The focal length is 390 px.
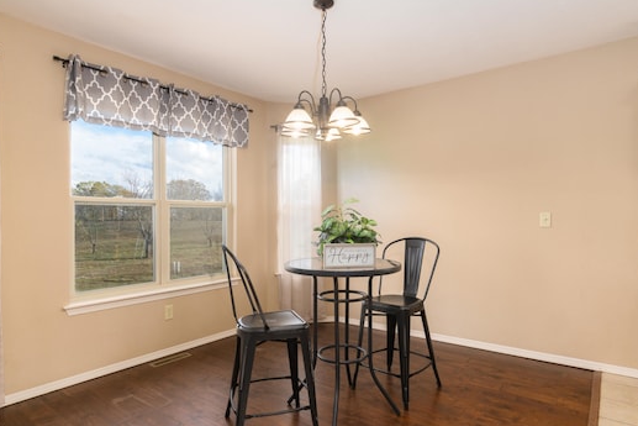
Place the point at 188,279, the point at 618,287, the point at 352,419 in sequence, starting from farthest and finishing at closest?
the point at 188,279 > the point at 618,287 > the point at 352,419

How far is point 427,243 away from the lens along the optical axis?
3.72 meters

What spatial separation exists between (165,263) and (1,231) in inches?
46.3

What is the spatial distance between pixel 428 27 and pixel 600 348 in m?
2.67

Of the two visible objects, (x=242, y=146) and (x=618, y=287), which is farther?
(x=242, y=146)

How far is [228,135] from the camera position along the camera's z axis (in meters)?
3.79

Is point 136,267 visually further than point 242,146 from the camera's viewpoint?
No

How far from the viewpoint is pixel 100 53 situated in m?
2.94

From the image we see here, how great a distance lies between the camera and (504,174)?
11.0ft

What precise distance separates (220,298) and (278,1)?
259 cm

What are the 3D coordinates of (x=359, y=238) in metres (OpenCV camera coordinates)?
(0.24, 0.16, 2.32)

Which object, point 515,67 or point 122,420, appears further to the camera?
point 515,67

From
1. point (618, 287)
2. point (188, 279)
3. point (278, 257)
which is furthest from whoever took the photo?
point (278, 257)

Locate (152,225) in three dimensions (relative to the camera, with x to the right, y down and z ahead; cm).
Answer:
(-140, 11, 329)

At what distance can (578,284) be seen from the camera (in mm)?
2998

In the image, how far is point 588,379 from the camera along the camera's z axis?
108 inches

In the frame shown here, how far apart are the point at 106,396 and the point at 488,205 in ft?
10.6

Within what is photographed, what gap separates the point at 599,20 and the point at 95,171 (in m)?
3.63

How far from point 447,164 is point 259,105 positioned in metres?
2.04

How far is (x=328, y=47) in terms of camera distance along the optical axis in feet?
9.85

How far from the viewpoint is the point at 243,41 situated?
2.90 m

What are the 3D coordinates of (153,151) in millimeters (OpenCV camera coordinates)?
(-1383, -512, 3300)

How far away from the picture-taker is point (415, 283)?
2929 mm
